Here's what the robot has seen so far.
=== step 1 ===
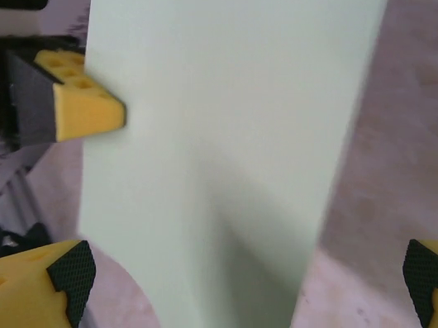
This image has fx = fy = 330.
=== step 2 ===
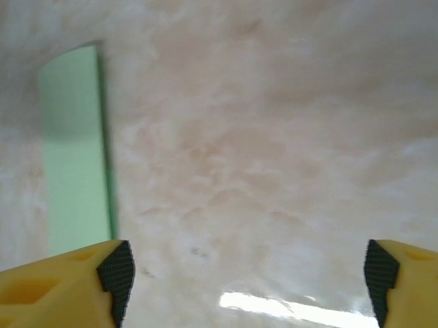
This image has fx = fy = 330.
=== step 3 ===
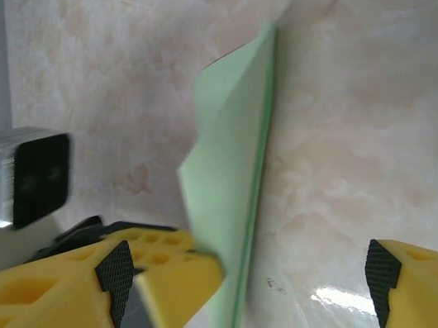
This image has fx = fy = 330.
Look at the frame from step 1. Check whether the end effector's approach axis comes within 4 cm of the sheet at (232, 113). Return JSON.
{"value": true}

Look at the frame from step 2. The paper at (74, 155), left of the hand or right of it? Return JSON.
{"value": "left"}

